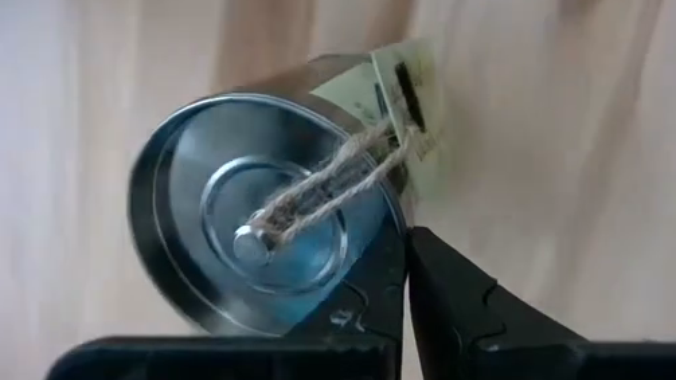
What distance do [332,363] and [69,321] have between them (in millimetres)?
279

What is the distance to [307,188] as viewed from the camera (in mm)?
111

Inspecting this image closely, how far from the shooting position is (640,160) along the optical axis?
0.563 ft

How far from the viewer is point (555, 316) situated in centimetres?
19.3

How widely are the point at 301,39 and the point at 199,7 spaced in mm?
52

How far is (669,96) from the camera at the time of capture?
16.4cm

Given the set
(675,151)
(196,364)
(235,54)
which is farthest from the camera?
(235,54)

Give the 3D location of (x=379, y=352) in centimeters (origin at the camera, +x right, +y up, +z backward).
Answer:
(0.4, -1.4, -3.7)

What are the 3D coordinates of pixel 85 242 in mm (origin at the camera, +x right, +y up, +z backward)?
(-138, -29, -246)

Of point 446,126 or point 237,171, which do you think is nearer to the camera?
point 237,171

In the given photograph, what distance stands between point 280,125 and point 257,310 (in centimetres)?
5.6

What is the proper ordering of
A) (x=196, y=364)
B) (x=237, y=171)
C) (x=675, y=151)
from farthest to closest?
(x=675, y=151), (x=237, y=171), (x=196, y=364)

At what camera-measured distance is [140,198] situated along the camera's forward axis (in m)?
0.130

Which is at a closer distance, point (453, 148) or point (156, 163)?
point (156, 163)

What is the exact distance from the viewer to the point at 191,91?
0.703 ft

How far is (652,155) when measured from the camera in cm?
17.0

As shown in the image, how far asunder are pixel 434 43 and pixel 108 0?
159 mm

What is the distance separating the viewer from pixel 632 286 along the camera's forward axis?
0.596ft

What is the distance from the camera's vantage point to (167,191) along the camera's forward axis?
130mm

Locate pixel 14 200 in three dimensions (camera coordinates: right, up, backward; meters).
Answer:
(-0.180, -0.006, -0.253)

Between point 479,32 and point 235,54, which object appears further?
point 235,54

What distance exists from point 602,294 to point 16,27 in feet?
1.029

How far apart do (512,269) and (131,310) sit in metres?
0.203
